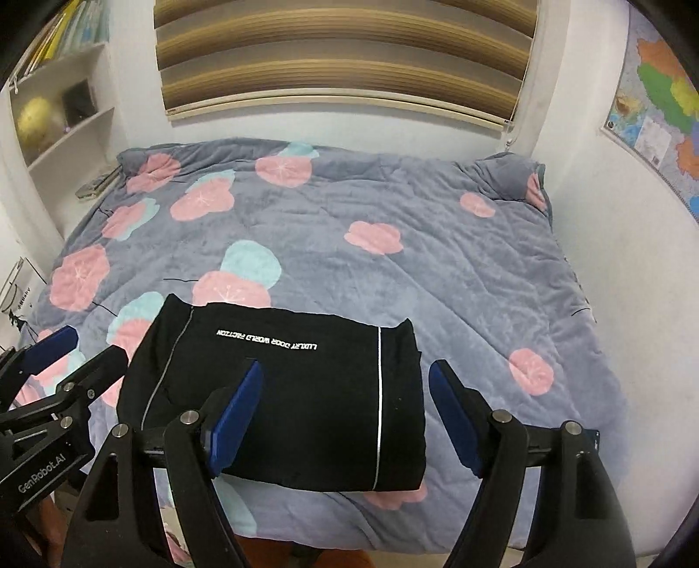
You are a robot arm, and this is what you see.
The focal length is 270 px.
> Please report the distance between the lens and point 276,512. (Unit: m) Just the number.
0.31
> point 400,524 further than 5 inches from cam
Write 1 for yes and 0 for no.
1
